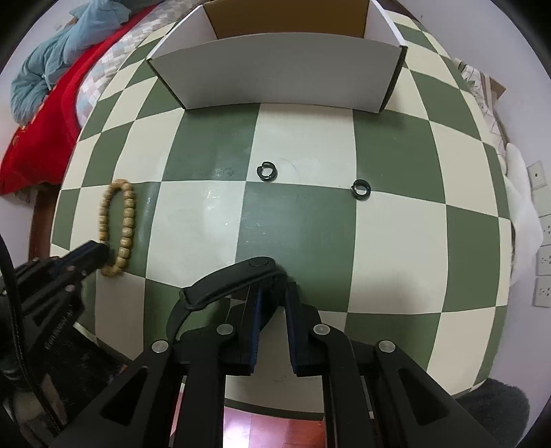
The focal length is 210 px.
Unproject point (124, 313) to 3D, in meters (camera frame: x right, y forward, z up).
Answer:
(-0.133, 0.144, -0.070)

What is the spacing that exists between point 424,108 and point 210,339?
0.768ft

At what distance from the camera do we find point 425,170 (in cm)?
12.7

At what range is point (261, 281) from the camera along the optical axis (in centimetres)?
10.7

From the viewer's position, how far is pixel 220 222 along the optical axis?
0.467 feet

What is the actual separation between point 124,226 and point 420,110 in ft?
0.932

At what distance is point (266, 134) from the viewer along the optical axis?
148 millimetres

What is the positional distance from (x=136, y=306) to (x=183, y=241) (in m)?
0.074

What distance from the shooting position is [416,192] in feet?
0.415

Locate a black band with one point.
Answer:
(227, 283)

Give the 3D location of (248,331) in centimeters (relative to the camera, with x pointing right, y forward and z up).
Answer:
(-1.0, 7.4, -3.7)

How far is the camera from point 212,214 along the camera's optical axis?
14.4cm

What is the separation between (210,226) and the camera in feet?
0.470

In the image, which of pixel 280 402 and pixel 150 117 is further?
pixel 150 117

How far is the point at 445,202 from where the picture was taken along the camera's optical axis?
12.1 cm

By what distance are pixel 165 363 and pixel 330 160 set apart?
14.7 cm

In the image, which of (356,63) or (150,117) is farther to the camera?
(150,117)

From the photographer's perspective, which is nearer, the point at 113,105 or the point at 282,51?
the point at 282,51
